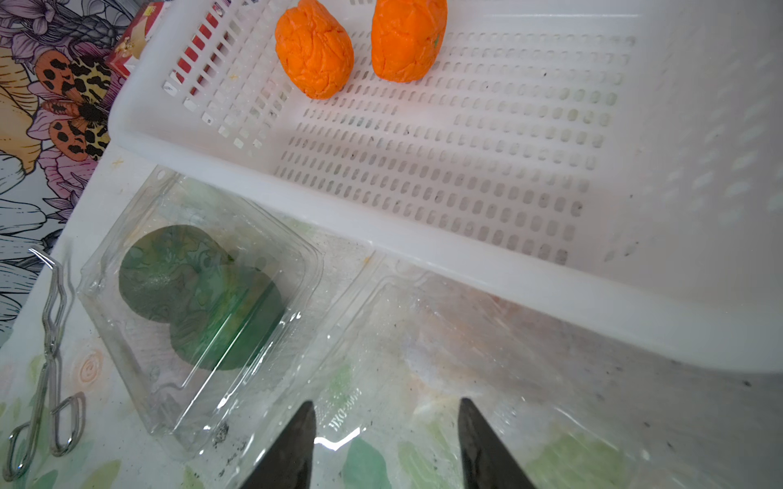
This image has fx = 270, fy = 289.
The orange fruit near <314, 48>, compared to the white perforated basket near <569, 172>, appears on the left side in the image.
In image terms, to be aligned with the gripper, the container near <199, 276> must travel to the right.
the on-screen vertical direction for getting the container near <199, 276> to the white perforated basket near <569, 172> is up
Sliding the orange fruit near <314, 48> over to the white perforated basket near <569, 172> would move it in the image in this vertical direction: down.
